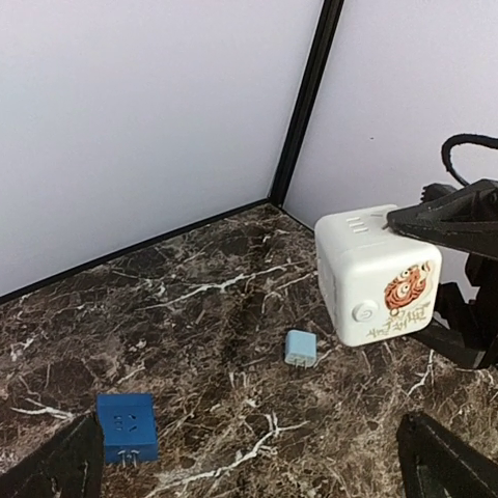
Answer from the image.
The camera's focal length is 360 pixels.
direction to move the cube located at <127, 420> to reach the white cube-shaped socket adapter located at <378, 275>, left or right: right
the cube located at <127, 420> is the destination; in depth from the camera, the white cube-shaped socket adapter goes farther
In image terms, the vertical direction the white cube-shaped socket adapter must move to reach the cube located at <127, 420> is down.
